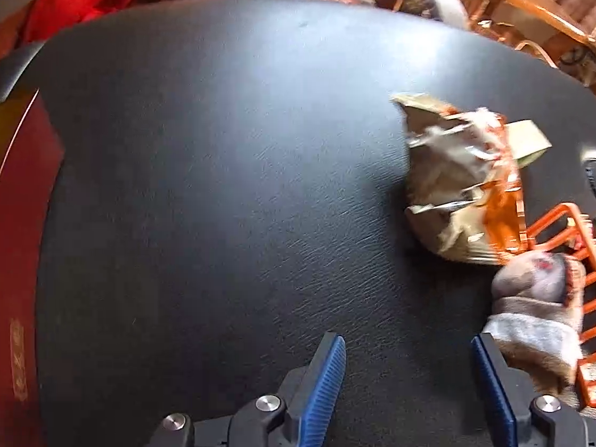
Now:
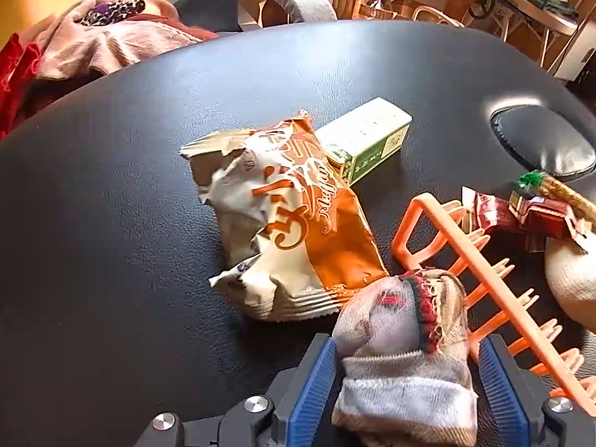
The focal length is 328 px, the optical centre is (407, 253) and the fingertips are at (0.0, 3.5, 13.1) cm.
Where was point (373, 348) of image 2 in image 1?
[532, 293]
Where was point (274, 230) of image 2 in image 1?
[481, 189]
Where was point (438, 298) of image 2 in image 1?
[576, 272]
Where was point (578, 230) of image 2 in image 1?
out of view
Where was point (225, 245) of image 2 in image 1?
[422, 186]
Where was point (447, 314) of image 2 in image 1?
[579, 284]
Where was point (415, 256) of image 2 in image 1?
[538, 247]
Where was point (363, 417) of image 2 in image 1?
[512, 343]
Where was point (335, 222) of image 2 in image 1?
[504, 201]
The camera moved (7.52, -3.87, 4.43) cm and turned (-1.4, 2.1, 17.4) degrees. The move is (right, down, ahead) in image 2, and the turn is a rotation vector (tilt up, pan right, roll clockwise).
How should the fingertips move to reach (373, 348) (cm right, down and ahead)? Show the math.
Match in image 1: (532, 293)
Lens distortion: too large to triangulate
Estimated depth ≈ 12.1 cm
Right of the camera = (x - centre x) · depth / focal length = (373 - 407) · 12.1 / 328 = -1.3 cm
Down from the camera = (y - centre y) · depth / focal length = (348 - 253) · 12.1 / 328 = 3.5 cm
From the fingertips = (right, down, depth) - fingertips = (-1.3, 3.5, 12.1) - (0.0, 3.5, 13.1) = (-1.3, 0.0, -1.0) cm
Between the fingers? yes
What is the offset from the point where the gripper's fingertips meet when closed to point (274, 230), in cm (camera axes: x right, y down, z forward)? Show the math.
Match in image 1: (481, 189)
Lens distortion: small
Without the rotation = (481, 189) rotated by (1.4, -2.1, -17.4) degrees = (445, 164)
Shift in x = 445 - 274 = 171 px
Pixels from centre = 445 - 407 = 38 px
Depth = (focal length · move right - pixels from centre · move ahead) / shift = (328 · 7.52 - 38 · 4.43) / 171 = (2466.56 - 168.34) / 171 = 2298.22 / 171 = 13.4 cm
Right of the camera ≈ -5.8 cm
Down from the camera ≈ -1.0 cm
From the fingertips = (right, down, depth) - fingertips = (-5.8, -1.0, 13.4) - (0.0, 3.5, 13.1) = (-5.8, -4.5, 0.3) cm
Between the fingers? no
